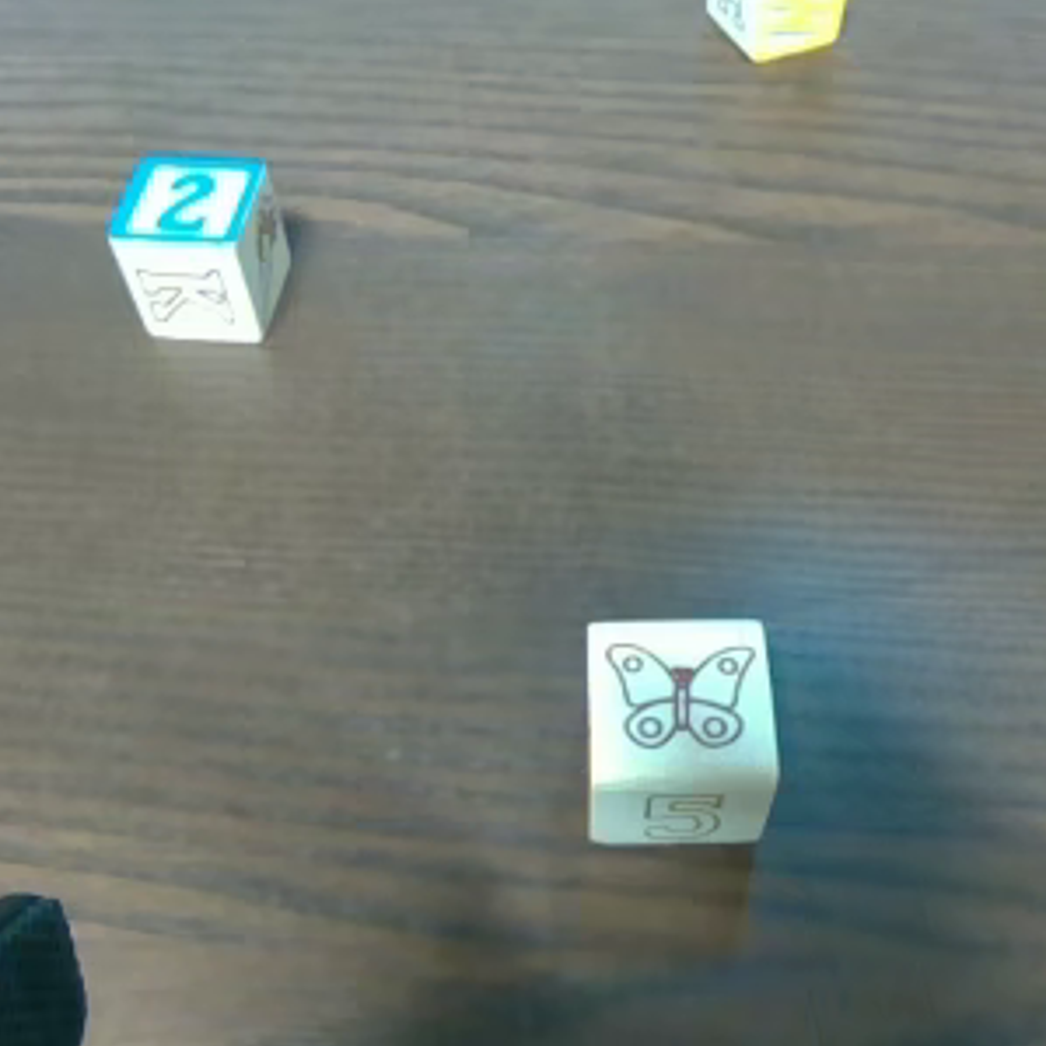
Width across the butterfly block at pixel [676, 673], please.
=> A grasp on the butterfly block at pixel [676, 673] requires a jaw opening of about 29 mm.
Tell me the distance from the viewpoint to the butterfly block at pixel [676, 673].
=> Relative to the camera, the butterfly block at pixel [676, 673] sits at a depth of 186 mm.
